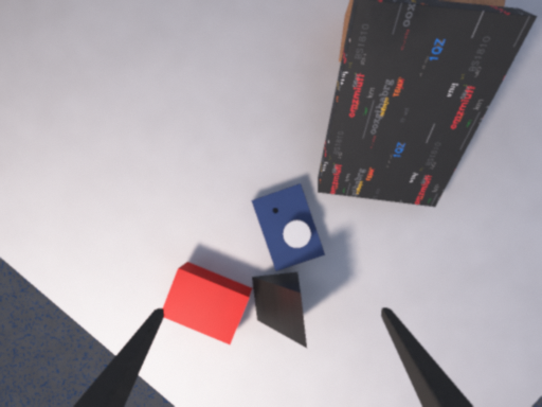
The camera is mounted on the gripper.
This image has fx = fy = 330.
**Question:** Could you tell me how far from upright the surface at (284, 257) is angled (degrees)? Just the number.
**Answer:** 90

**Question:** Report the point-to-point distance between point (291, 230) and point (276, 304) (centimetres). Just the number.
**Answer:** 8.1

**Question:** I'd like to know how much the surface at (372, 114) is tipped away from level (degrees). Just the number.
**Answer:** 39

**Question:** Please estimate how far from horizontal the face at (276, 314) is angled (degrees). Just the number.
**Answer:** 56

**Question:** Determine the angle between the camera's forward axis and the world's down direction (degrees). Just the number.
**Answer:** 4

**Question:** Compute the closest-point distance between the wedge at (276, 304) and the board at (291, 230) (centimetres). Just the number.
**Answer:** 0.7

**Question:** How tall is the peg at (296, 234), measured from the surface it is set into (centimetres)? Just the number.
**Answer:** 1.3

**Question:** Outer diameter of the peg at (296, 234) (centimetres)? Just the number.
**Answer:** 3.0

